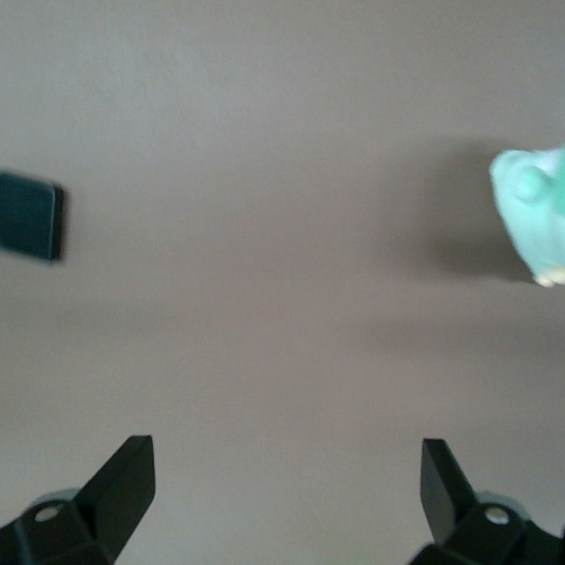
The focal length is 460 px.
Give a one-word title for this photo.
Workspace

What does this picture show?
Two black gripper fingers reach over a plain pale surface, with a dark rounded rectangular object at the left edge and a mint-green object at the right edge.

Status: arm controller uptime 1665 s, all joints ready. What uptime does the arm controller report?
The arm controller reports an uptime of 1665 s.

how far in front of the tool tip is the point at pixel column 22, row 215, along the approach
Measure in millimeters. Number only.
306

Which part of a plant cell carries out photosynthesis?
The chloroplast

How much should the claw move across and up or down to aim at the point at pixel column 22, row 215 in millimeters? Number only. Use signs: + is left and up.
(287, 94)

